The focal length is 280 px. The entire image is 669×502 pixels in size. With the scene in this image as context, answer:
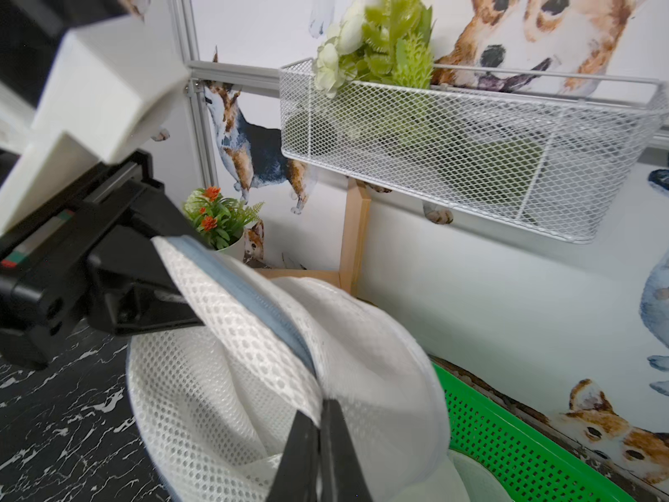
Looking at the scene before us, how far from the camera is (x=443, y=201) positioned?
32.9 cm

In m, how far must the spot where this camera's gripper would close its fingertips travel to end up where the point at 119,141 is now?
0.102

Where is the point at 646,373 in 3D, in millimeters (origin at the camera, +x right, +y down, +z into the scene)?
(420, 154, 401)

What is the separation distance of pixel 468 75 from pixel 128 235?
16.73 inches

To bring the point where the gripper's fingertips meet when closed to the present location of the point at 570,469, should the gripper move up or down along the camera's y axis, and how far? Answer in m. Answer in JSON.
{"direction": "down", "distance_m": 0.187}

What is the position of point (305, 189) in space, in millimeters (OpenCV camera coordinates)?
(-66, -125, 618)

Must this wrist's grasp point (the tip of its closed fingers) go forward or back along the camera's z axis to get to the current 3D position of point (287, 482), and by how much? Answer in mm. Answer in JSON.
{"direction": "back", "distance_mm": 35}

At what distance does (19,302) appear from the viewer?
0.098 metres

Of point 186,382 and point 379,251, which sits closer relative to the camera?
point 186,382

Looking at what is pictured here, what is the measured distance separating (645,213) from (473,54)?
0.871 feet

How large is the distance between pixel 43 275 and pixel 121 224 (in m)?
0.041

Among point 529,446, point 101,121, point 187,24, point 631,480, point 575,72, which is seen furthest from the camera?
point 187,24

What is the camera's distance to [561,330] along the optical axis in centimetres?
44.0

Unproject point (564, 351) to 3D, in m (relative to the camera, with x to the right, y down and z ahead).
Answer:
(0.352, 0.145, 0.449)

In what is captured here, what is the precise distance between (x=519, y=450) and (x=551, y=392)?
6.61 inches

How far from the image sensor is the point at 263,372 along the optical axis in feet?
0.314

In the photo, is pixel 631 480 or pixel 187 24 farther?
pixel 187 24

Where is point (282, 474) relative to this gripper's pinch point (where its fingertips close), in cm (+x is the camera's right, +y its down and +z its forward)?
(-0.7, -0.5, -3.2)

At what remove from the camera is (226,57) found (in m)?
0.591

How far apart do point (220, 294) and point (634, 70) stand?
443 millimetres

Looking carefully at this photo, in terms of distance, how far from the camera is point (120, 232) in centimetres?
12.9

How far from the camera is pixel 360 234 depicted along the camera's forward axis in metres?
0.428

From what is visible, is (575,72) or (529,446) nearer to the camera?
(575,72)

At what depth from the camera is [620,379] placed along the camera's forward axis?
1.381 feet

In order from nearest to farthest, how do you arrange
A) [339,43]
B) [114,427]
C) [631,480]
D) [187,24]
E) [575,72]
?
[339,43] < [575,72] < [114,427] < [631,480] < [187,24]

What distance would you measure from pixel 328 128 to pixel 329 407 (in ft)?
1.130

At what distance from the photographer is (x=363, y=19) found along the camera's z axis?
0.264 meters
